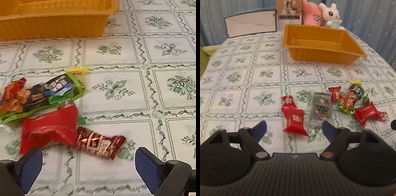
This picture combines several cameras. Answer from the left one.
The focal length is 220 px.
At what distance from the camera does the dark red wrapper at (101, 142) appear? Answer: 21.7cm
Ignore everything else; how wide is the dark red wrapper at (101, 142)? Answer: 2.2cm
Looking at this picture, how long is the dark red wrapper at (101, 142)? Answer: 4.6cm
